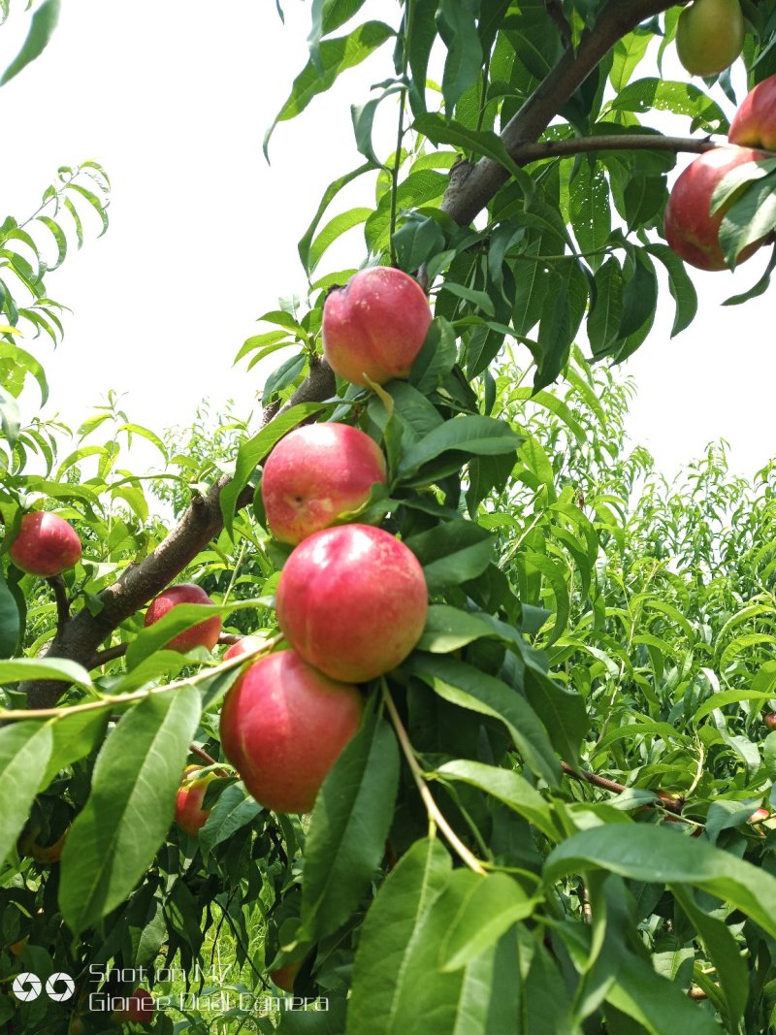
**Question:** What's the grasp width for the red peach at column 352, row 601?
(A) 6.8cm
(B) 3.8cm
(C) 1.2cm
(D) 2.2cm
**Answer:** (A)

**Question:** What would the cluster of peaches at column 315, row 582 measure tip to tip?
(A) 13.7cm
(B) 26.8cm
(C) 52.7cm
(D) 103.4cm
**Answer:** (B)

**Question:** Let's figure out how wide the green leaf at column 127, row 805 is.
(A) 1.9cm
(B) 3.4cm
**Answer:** (B)

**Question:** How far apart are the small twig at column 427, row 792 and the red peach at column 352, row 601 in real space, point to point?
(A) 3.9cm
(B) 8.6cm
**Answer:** (B)

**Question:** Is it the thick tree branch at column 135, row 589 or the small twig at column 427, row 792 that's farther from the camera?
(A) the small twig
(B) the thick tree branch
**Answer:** (B)

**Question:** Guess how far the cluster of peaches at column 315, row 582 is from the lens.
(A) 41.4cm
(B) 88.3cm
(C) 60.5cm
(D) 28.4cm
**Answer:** (C)

